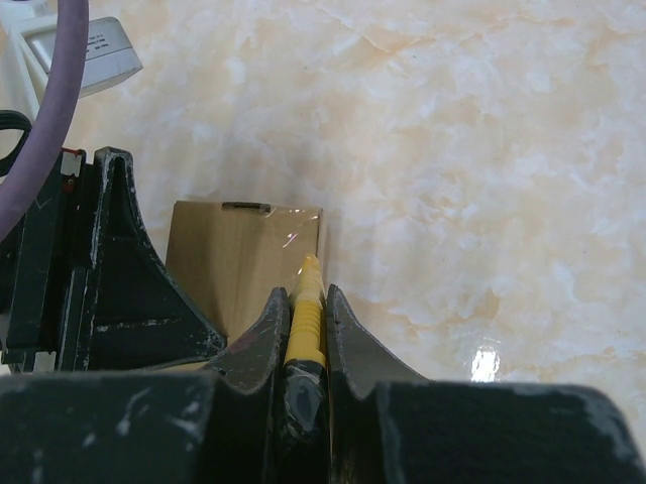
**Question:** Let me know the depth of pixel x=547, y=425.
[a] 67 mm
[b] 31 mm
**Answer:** [b] 31 mm

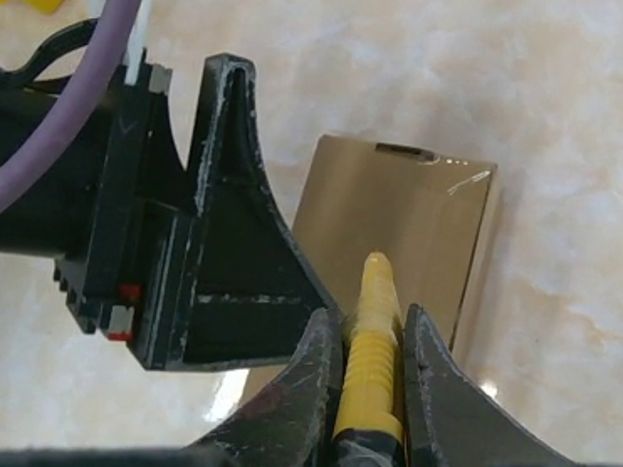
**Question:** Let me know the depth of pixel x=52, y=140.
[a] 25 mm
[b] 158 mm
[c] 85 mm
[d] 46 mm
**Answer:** [b] 158 mm

